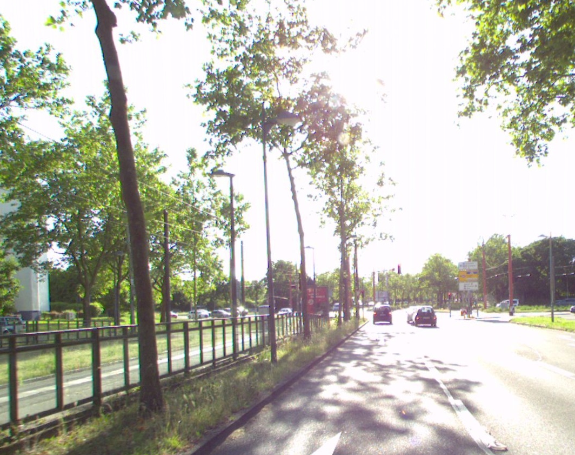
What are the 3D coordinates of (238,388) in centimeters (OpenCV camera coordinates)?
(-70, 240, 794)

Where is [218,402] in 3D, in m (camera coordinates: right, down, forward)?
(-0.85, 2.23, 6.79)

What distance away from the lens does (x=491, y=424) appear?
614cm

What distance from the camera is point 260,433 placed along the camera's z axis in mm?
6256

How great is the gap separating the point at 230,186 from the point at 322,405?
23.2ft

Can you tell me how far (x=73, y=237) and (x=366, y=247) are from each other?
2372 cm

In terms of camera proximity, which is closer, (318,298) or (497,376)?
(497,376)

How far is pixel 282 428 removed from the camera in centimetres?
654

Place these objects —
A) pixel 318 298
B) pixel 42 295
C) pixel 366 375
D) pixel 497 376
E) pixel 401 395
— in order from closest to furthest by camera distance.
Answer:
pixel 401 395
pixel 497 376
pixel 366 375
pixel 318 298
pixel 42 295

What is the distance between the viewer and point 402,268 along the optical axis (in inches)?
2085

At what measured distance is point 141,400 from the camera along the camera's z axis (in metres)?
7.06

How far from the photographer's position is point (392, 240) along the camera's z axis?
157ft

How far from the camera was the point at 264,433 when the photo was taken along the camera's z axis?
6.25m

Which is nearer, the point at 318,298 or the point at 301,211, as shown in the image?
the point at 301,211

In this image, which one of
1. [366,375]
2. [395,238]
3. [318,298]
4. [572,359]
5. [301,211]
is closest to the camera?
[366,375]

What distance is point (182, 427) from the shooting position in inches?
228

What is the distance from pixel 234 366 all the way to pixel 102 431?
568cm

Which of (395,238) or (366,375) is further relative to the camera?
(395,238)

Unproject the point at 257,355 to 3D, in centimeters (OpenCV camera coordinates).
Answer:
(-60, 281, 1172)

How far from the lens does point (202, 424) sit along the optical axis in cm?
598

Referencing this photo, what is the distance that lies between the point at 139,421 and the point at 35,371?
924cm

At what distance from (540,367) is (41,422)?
426 inches

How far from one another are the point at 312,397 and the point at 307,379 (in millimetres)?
2234
